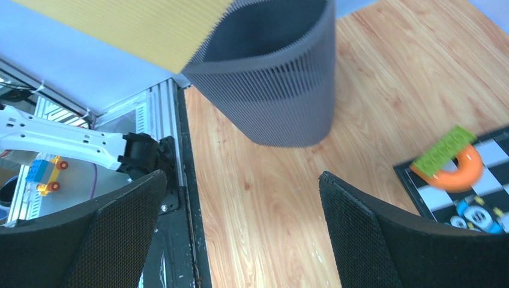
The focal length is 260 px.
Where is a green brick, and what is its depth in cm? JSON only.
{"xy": [458, 138], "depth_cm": 40.9}
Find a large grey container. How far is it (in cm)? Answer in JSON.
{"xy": [260, 69], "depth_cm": 30.4}
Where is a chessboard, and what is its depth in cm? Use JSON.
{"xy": [435, 202], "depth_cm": 40.9}
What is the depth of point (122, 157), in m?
0.492
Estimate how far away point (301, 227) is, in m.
0.482
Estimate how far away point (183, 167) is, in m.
0.635
